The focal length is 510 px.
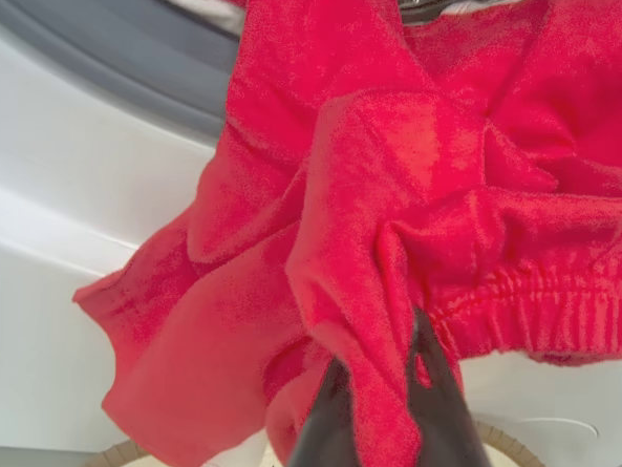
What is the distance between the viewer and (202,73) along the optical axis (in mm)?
200

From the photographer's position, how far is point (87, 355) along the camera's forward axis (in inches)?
10.58

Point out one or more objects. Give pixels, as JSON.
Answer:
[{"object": "red clothes", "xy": [407, 187]}]

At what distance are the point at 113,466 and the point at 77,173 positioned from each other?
170mm

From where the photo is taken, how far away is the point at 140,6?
20.4 cm

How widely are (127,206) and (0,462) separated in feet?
0.973

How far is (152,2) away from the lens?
20.6cm

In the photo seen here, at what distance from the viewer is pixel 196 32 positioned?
20.7 centimetres

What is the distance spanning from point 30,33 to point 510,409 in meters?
0.299

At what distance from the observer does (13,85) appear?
182 mm

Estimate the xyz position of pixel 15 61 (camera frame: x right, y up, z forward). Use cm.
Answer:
(-9.1, 5.3, 17.8)

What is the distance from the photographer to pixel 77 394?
30.2 centimetres

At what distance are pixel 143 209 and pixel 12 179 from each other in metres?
0.046

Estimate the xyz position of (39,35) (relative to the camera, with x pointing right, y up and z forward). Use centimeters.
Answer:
(-8.8, 6.4, 18.6)

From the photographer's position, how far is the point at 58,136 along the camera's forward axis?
195 mm
